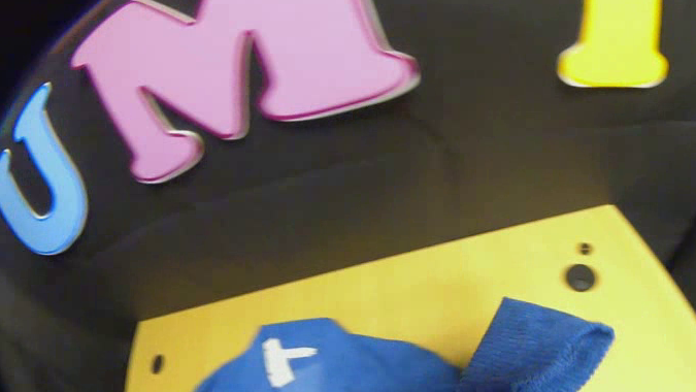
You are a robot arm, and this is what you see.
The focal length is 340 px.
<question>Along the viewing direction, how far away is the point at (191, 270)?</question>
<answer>About 56.8 cm.</answer>
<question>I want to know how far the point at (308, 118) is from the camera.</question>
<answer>About 36.0 cm.</answer>
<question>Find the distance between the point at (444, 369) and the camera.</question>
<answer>About 30.9 cm.</answer>
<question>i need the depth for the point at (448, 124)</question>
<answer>About 37.1 cm.</answer>
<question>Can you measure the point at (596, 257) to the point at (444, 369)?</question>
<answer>About 29.0 cm.</answer>
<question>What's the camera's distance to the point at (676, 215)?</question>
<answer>About 43.7 cm.</answer>
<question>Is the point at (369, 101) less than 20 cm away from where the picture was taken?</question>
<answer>No.</answer>
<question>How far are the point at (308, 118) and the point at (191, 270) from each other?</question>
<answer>About 40.6 cm.</answer>
